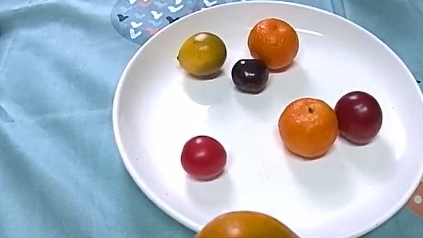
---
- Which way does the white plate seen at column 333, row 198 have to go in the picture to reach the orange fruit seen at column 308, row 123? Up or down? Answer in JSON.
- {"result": "up"}
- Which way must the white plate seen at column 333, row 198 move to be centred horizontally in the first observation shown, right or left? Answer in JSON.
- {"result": "left"}
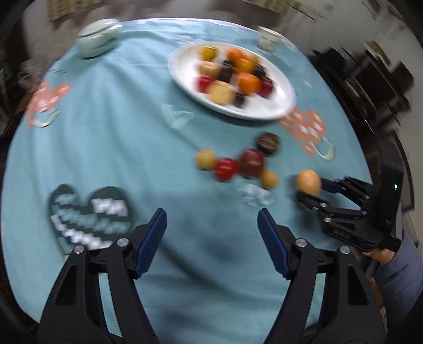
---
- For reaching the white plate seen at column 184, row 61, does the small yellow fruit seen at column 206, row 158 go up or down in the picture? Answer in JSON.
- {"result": "up"}
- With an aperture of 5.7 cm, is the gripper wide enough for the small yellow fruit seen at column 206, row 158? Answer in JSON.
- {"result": true}
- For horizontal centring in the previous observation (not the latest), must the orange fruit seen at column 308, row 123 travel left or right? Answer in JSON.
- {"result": "left"}
